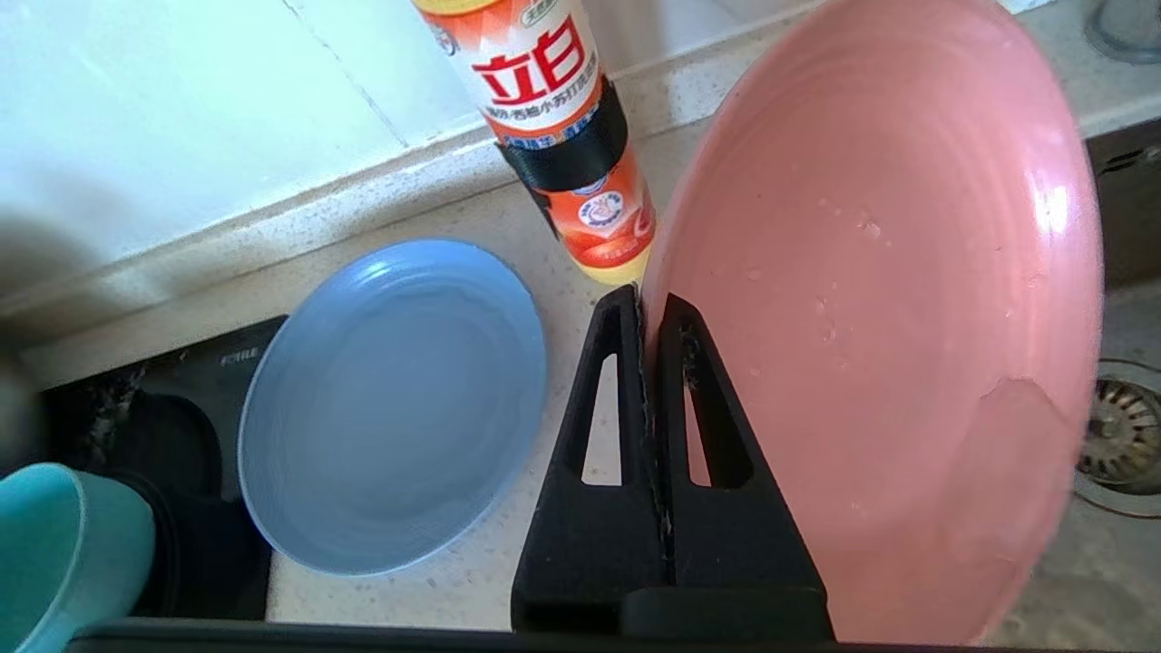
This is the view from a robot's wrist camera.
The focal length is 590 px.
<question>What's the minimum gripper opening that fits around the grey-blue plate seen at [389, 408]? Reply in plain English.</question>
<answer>Approximately 206 mm.</answer>
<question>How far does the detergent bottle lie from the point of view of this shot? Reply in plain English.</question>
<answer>Depth: 246 mm.</answer>
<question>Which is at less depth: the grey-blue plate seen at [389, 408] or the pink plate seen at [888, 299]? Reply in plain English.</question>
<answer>The pink plate is closer.</answer>
